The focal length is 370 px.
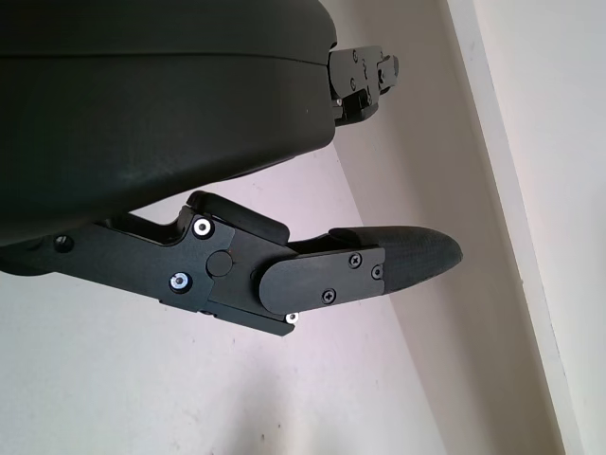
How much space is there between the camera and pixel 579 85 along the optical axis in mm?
398

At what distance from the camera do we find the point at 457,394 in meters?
0.545

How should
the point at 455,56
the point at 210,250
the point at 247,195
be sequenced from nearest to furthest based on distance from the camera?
the point at 210,250 → the point at 247,195 → the point at 455,56

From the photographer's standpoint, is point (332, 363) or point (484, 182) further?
point (484, 182)

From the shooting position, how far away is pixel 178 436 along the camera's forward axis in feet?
0.606

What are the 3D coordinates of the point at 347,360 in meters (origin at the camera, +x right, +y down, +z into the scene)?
(0.044, 0.131, 0.355)

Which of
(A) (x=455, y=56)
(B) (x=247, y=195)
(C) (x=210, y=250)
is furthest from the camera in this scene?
(A) (x=455, y=56)

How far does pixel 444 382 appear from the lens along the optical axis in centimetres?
54.3

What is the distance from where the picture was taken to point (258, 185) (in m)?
0.320

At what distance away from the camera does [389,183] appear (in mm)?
484

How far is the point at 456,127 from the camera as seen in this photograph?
42.5cm

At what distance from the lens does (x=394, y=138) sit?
46.3cm

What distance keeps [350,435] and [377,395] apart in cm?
7.2

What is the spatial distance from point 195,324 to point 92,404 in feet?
0.222

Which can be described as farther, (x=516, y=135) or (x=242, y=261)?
(x=516, y=135)

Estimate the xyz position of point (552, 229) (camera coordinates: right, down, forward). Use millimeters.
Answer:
(304, 7, 447)

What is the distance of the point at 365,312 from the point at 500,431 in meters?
0.327

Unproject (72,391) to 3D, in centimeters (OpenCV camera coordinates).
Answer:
(-9.3, 6.8, 14.9)

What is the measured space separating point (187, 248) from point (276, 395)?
0.707 feet

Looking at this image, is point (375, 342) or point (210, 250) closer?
point (210, 250)

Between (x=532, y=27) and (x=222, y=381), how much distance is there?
1.476 ft

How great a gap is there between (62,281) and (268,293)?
122mm

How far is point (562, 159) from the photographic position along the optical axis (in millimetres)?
423
